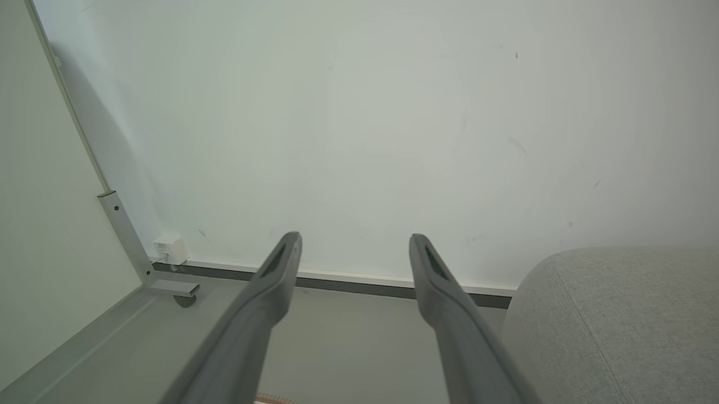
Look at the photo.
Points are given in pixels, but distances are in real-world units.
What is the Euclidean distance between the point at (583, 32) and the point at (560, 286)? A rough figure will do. about 43 cm
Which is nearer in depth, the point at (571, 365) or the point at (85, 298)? the point at (571, 365)
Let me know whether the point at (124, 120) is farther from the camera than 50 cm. yes
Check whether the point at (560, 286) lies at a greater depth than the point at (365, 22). no
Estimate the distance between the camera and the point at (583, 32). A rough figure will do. about 44 cm
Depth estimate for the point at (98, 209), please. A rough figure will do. about 71 cm
